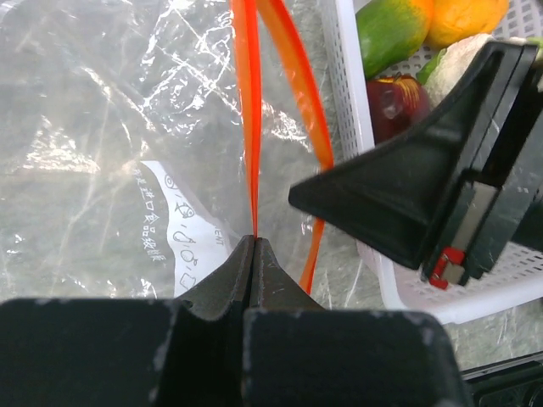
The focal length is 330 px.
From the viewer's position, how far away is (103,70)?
0.295 metres

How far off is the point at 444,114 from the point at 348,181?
0.054 meters

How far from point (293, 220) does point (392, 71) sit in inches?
7.78

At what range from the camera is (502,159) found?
0.437 ft

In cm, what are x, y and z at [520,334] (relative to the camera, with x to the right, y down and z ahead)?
(32.9, 16.9, 43.2)

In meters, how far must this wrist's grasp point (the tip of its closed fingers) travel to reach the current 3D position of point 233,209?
0.182

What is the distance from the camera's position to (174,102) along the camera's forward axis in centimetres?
31.1

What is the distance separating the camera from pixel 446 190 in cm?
14.1

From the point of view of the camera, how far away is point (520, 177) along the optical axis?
0.389ft

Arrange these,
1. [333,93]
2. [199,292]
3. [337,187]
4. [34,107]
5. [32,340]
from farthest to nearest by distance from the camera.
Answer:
[333,93], [34,107], [337,187], [199,292], [32,340]

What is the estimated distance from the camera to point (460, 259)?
137 mm

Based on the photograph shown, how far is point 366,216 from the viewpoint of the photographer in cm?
17.2

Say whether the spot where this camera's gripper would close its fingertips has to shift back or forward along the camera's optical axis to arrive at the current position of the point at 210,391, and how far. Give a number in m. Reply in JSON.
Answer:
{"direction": "back", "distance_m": 0.091}

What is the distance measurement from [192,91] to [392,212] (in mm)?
232

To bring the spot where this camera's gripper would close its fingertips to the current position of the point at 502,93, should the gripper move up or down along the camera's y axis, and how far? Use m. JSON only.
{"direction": "up", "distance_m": 0.060}

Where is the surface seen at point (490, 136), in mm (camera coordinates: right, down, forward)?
(86, -27, 128)

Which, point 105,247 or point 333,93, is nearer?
point 105,247

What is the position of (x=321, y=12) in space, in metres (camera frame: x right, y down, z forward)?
(0.054, -0.206, 0.350)

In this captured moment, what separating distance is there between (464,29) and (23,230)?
457 mm

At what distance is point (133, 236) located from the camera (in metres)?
0.303

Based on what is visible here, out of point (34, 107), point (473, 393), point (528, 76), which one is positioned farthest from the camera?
point (473, 393)

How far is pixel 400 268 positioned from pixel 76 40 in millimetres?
375

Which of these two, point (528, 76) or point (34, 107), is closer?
point (528, 76)

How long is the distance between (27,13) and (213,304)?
13.21 inches

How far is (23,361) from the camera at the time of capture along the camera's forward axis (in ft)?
0.098

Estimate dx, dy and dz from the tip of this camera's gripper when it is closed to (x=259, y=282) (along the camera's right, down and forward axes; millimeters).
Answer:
(3, 4, -57)

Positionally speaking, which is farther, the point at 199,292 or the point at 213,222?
the point at 213,222
